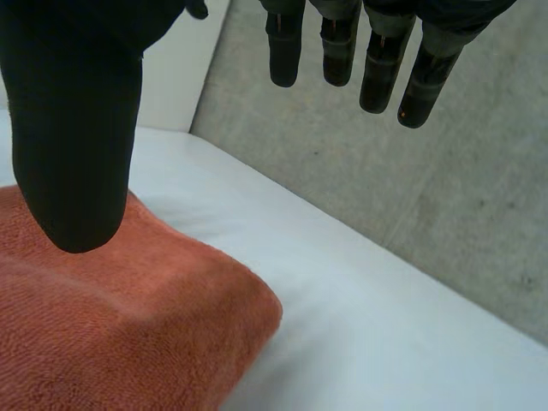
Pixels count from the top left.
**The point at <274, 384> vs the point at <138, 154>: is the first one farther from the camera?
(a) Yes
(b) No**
(b)

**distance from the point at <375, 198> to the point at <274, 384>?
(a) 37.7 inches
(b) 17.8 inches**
(b)

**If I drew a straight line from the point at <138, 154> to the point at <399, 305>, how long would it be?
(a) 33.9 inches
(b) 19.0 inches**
(b)

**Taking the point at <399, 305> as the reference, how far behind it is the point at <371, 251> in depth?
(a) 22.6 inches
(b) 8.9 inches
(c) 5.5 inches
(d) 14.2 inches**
(c)

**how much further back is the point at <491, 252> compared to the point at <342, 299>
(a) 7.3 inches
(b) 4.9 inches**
(b)

